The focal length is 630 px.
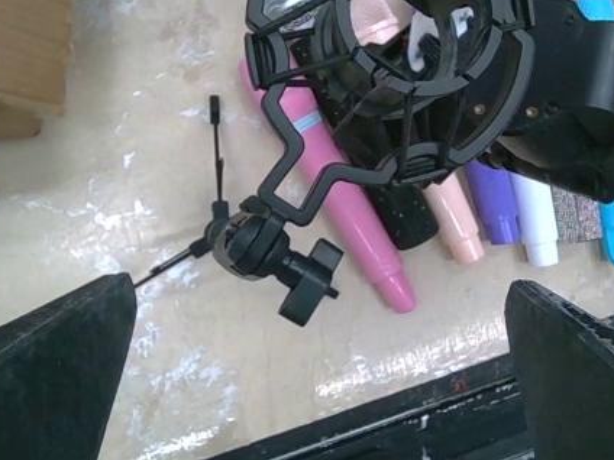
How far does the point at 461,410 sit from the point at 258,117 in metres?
0.30

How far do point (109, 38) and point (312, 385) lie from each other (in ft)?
1.04

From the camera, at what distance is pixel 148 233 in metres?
0.49

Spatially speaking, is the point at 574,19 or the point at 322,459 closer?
the point at 574,19

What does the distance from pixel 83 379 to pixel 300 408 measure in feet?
1.33

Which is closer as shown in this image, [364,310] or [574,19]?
[574,19]

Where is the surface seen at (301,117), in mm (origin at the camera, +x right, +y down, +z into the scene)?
(-3, -85, 467)

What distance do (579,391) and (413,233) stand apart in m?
0.39

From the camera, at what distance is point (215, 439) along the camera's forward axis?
50.2cm

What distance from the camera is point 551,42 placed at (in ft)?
0.74

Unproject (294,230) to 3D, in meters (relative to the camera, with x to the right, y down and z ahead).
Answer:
(-0.009, 0.000, 0.510)

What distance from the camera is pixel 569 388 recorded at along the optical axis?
0.346ft

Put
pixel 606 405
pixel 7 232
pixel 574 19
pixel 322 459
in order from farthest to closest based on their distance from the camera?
pixel 322 459
pixel 7 232
pixel 574 19
pixel 606 405

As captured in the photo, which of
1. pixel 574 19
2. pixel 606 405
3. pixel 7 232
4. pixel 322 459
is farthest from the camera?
pixel 322 459

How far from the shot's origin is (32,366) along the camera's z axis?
4.11 inches

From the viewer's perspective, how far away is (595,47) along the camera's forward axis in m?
0.22

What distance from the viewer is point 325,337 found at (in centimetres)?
51.4

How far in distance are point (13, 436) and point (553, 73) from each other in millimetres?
206

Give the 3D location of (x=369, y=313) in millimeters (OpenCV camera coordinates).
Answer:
(53, 68, 519)

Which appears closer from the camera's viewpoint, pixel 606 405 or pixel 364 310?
pixel 606 405

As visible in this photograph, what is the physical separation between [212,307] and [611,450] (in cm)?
42.8

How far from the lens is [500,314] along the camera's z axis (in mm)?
537

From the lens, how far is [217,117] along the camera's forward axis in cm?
48.8
